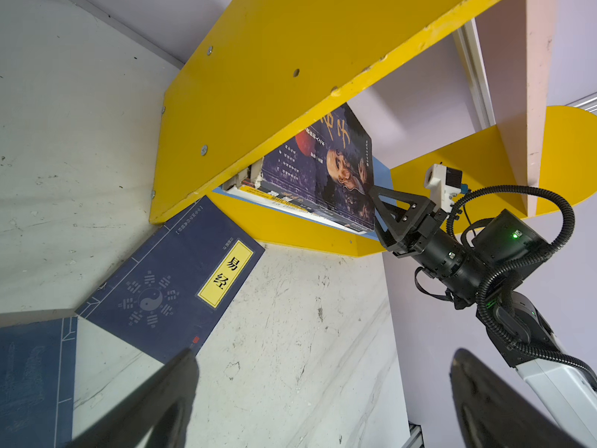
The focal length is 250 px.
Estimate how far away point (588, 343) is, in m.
0.57
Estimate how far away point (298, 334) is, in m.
0.48
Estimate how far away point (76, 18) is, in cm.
31.9
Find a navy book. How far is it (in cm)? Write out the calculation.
Position in the image: (160, 303)
Edge pixels: (137, 250), (216, 322)
Size in pixels = √((216 - 137)² + (322 - 250)²) = 107 px
Actual size ≈ 13.1 cm
Distance from the camera = focal length × actual size / size in pixels = 250 × 13.1 / 107 = 30.6 cm
